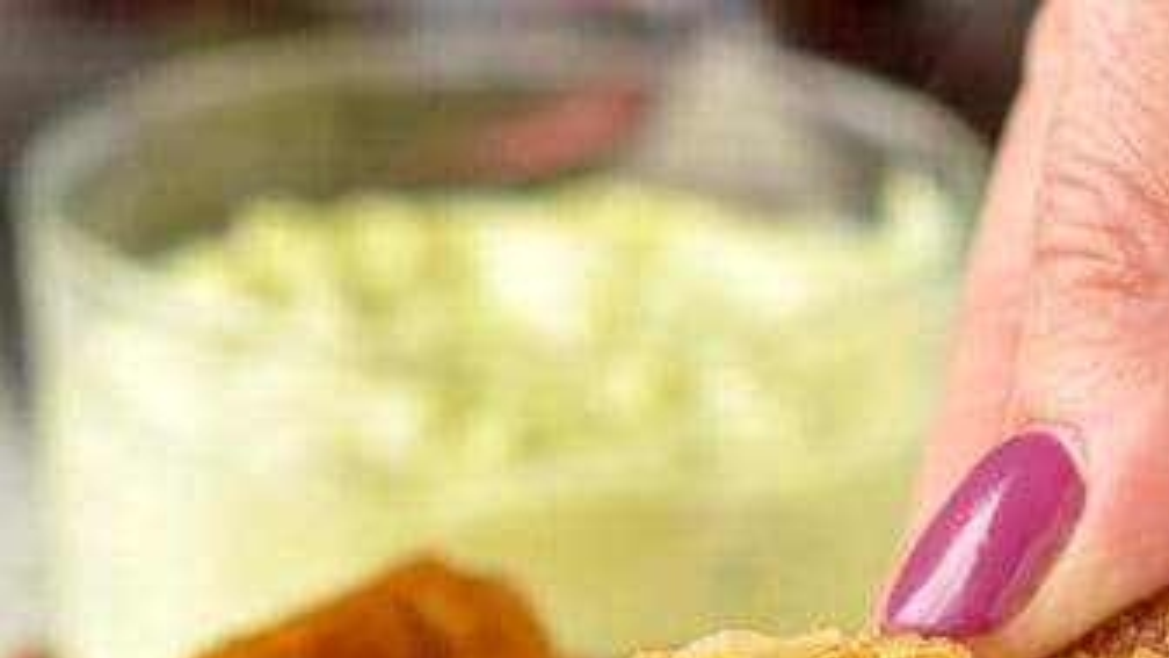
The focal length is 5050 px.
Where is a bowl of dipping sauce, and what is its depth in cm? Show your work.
Pixel: (481, 332)
Edge pixels: (36, 374), (955, 290)
Size in pixels = sqrt((955 - 36)^2 + (374 - 290)^2) = 923 px
Actual size ≈ 10.4 cm
Depth = focal length * actual size / size in pixels = 5050 * 10.4 / 923 = 56.9 cm
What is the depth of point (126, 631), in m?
0.57
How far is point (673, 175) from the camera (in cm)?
64.7
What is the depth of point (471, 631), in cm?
37.3
